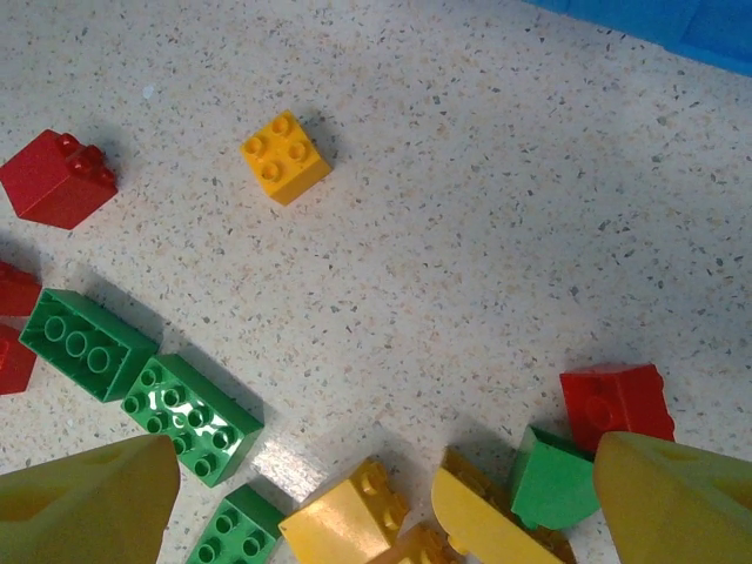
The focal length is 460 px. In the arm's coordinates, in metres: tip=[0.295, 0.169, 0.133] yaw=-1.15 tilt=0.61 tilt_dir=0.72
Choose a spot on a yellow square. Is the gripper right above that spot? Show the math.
Yellow square: pixel (286, 155)
Where the gripper would land: (437, 393)
Offset right in the picture ≈ -0.066 m
Offset up in the picture ≈ 0.112 m
Picture right, in the arm's axes = (cos(yaw), sin(yaw)) = (cos(-1.15), sin(-1.15)) = (0.408, -0.913)
Picture up, in the arm's axes = (-sin(yaw), cos(yaw)) = (0.913, 0.408)
Move = offset right × picture right + offset up × picture up = -0.066 × (0.408, -0.913) + 0.112 × (0.913, 0.408) = (0.075, 0.106) m
Goal = tip + move = (0.295, 0.169) + (0.075, 0.106) = (0.370, 0.275) m
Length of the move = √(0.075² + 0.106²) = 0.130 m
Lined up (within 0.02 m)? 0.130 ≥ 0.02, so no
